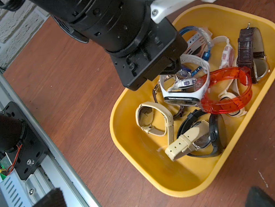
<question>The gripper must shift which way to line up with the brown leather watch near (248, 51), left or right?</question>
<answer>right</answer>
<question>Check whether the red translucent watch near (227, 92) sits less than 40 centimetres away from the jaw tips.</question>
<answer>Yes.</answer>
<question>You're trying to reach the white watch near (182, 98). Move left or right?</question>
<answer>right</answer>
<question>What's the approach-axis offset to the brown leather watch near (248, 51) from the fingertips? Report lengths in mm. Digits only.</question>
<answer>180</answer>
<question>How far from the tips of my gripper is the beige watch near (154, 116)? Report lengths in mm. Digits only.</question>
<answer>224</answer>
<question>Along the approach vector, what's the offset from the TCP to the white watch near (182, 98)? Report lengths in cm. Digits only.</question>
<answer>17.3</answer>
